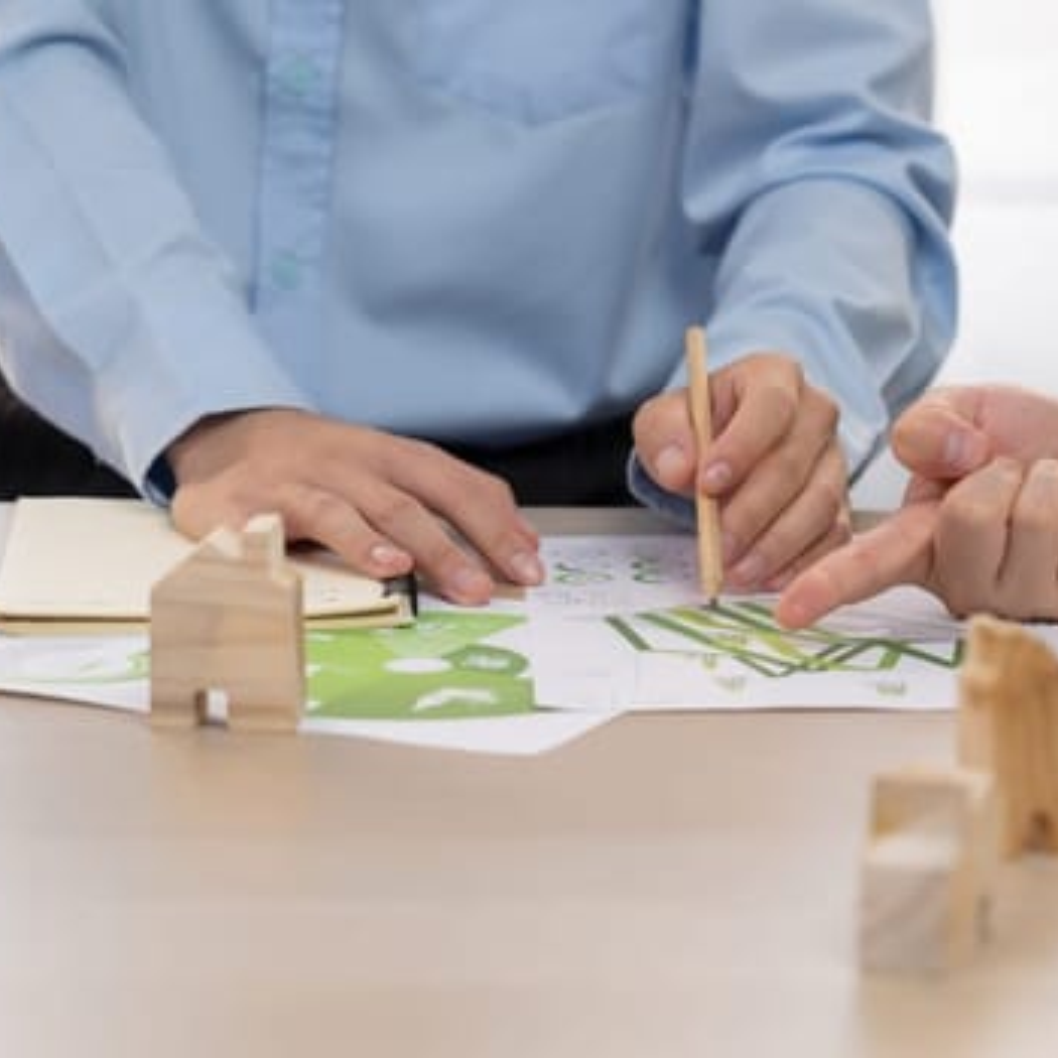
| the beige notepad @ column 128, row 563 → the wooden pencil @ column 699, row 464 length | 24 cm |
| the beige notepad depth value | 199 cm |
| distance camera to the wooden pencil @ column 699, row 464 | 201 cm |
